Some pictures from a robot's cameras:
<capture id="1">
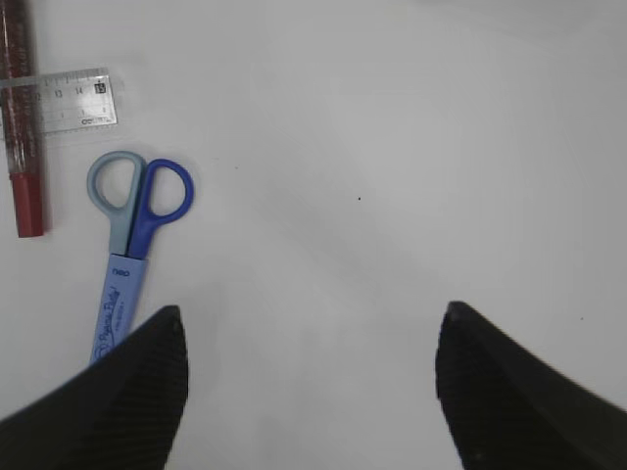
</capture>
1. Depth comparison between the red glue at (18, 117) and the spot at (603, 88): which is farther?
spot at (603, 88)
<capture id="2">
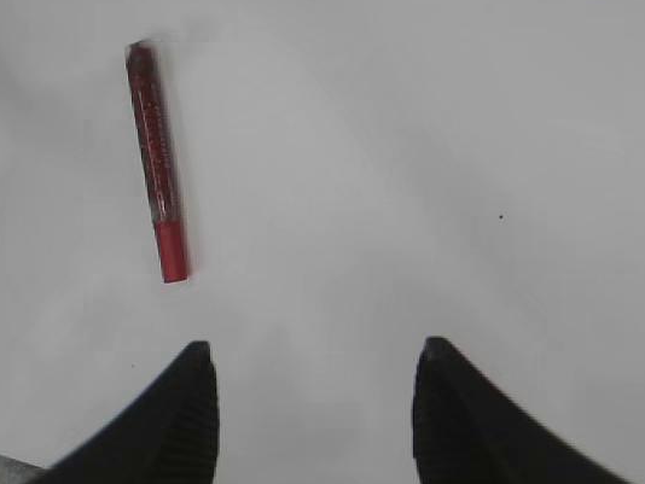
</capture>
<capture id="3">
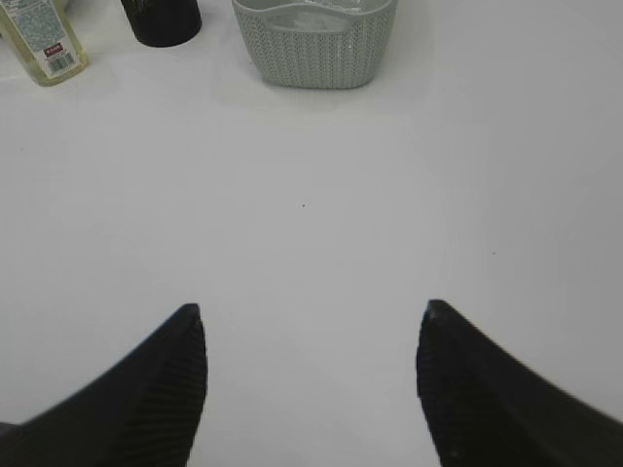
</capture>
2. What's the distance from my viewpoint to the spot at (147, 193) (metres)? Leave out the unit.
0.419
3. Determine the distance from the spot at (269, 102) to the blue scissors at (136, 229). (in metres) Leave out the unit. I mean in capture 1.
0.099
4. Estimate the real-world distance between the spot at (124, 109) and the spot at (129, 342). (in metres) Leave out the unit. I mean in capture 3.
0.249
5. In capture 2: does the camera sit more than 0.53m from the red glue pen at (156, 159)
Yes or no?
No.
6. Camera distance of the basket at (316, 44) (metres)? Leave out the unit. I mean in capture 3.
0.427
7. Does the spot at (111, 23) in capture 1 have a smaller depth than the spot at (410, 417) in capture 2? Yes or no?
Yes.
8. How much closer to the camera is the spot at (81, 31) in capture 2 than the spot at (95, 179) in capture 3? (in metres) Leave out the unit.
0.098
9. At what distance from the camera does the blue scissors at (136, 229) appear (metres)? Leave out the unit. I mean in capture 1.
0.257
